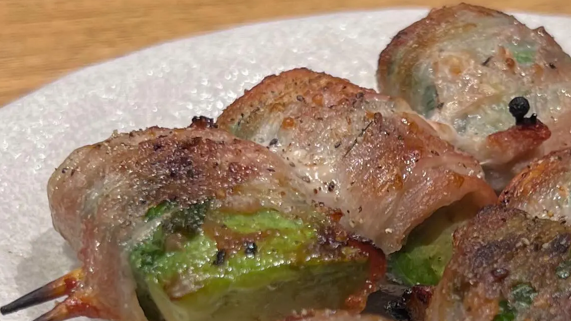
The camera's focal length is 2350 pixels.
**Question:** How much distance separates the camera from the green pepper piece at (238,278) (centimetres)?
**Answer:** 33.2 cm

